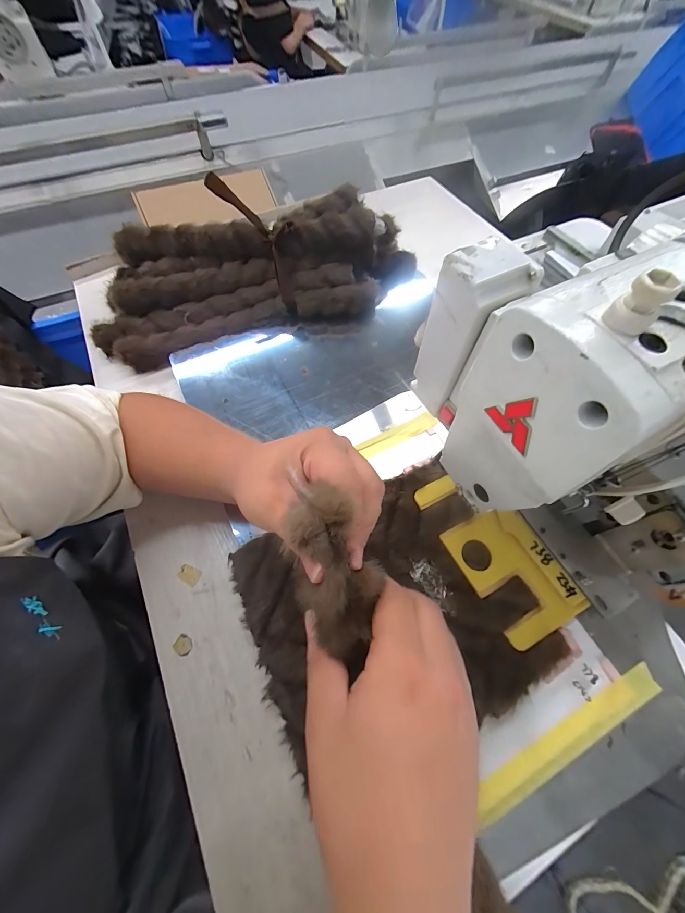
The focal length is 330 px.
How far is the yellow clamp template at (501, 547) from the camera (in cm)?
35.0
